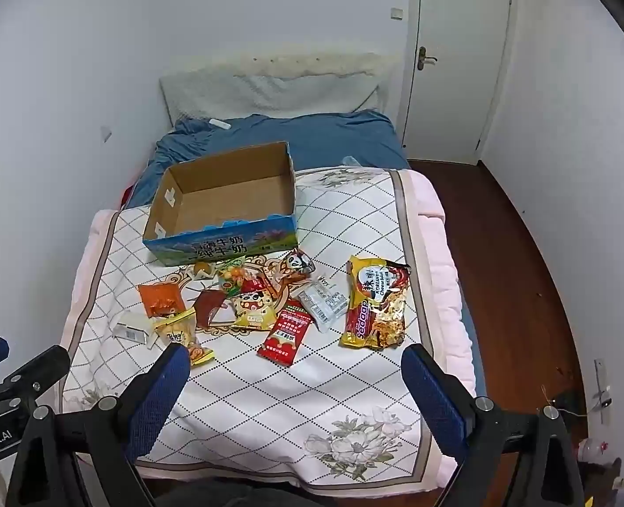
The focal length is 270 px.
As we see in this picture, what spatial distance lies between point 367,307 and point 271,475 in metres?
0.418

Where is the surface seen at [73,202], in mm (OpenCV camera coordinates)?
(-1015, -240, 826)

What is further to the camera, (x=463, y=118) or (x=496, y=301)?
(x=463, y=118)

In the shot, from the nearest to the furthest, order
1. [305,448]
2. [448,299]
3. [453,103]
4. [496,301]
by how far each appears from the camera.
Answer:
[305,448]
[448,299]
[496,301]
[453,103]

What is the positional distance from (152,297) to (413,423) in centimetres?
58.9

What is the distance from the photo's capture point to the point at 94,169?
0.952 metres

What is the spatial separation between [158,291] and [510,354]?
155.6cm

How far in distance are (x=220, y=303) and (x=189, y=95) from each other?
166.7 centimetres

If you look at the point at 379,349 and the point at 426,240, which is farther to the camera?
the point at 426,240

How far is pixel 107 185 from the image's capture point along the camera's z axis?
1063 mm

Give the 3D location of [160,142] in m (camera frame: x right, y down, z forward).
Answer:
(-0.943, -0.720, 1.449)

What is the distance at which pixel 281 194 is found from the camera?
66.8cm

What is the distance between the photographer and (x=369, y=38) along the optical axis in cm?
130.8

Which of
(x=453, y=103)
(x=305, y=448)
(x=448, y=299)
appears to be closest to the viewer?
(x=305, y=448)

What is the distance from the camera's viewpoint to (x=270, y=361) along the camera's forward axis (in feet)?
1.527

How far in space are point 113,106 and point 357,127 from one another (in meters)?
1.393

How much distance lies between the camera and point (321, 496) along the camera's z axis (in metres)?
0.426

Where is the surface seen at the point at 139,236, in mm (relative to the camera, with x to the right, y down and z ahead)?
(-455, -52, 625)

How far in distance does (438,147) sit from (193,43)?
1955 millimetres

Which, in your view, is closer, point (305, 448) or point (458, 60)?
point (305, 448)

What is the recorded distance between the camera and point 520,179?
155.6 centimetres

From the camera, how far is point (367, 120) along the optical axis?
1.536 meters

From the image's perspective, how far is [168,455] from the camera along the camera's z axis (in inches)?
15.27
